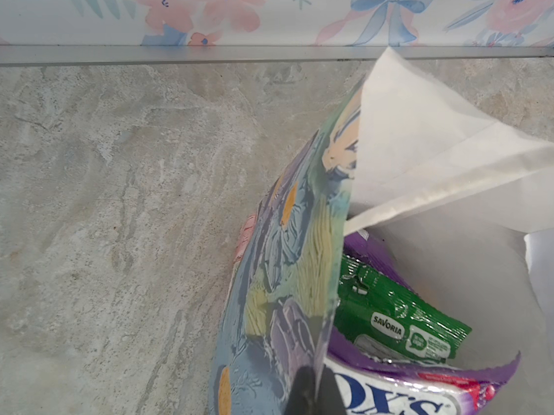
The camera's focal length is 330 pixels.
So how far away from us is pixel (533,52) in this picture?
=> ~61.4 cm
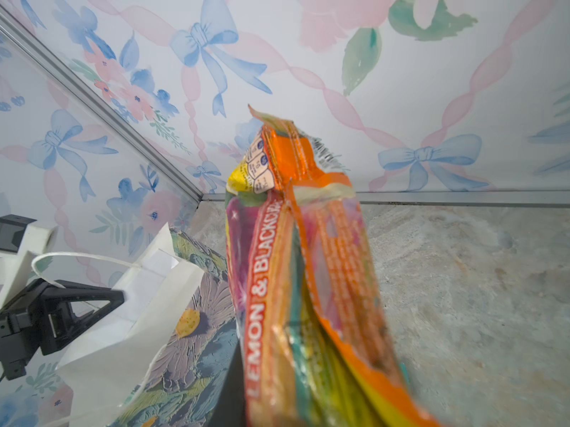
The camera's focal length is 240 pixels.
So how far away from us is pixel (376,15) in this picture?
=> ~29.4 cm
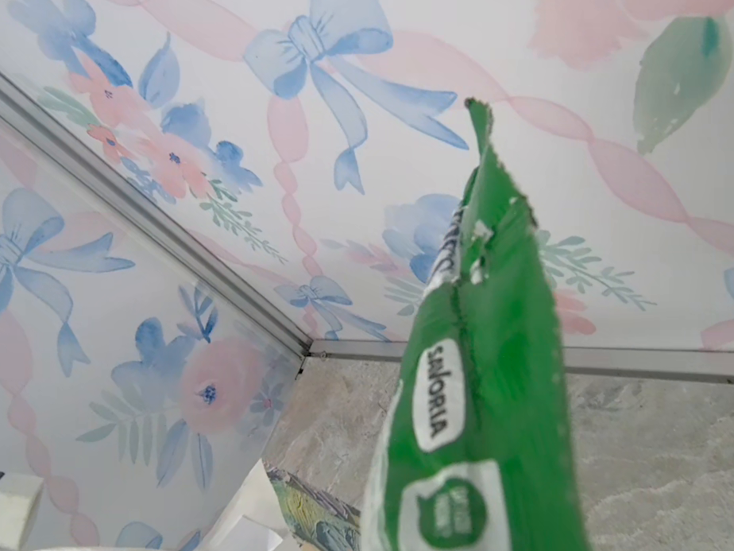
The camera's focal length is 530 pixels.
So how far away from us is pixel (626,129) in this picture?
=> ~35.2 cm
